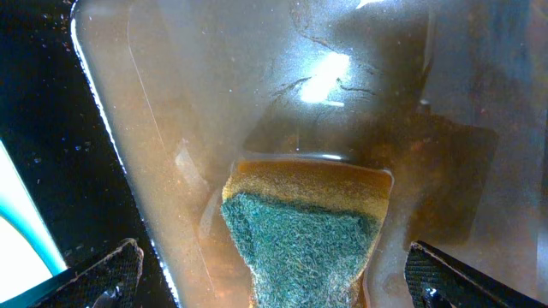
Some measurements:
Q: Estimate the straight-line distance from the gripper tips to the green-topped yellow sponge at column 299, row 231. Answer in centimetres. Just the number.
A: 1.7
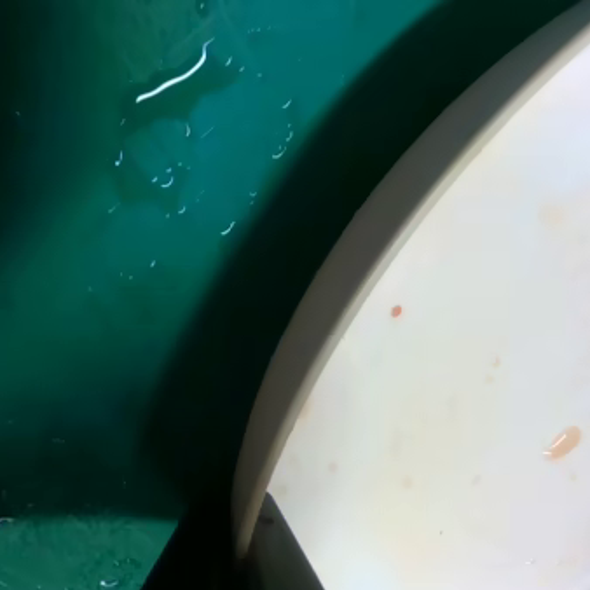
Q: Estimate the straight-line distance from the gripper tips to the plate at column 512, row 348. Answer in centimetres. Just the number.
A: 5.9
